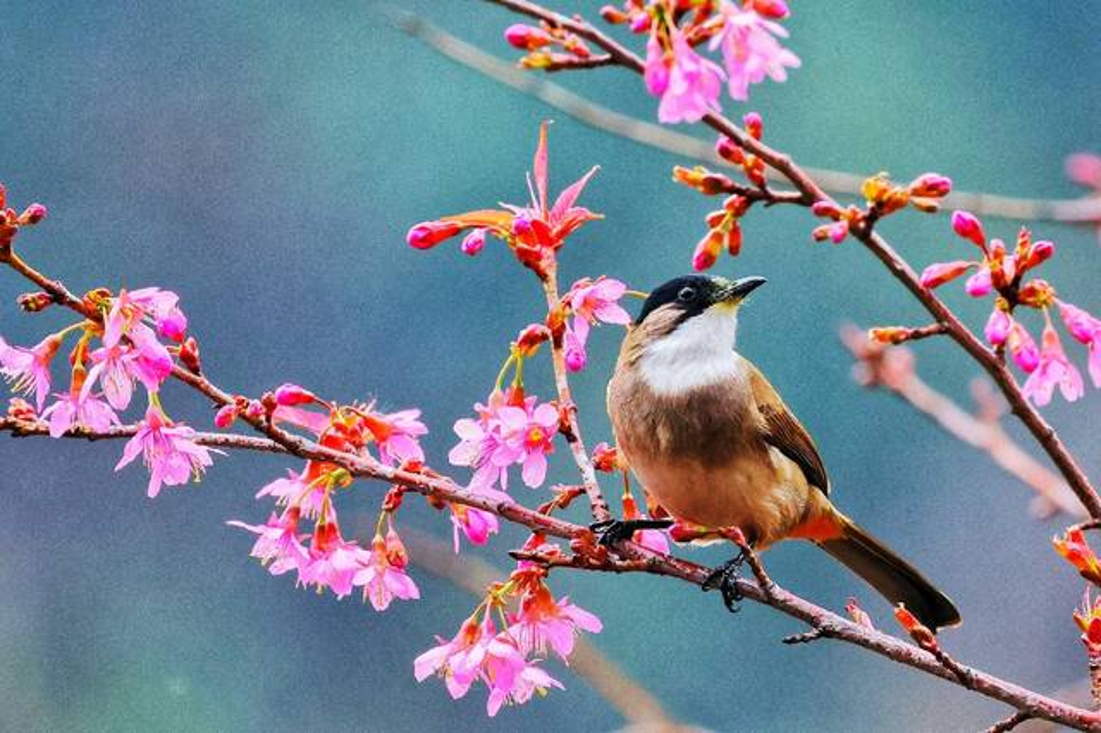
farther item, the perched bird at column 735, row 441 vs the cherry blossom cluster at column 322, row 492 ... The perched bird
width across the cherry blossom cluster at column 322, row 492 ... 7 cm
the perched bird at column 735, row 441 width estimate ... 7 cm
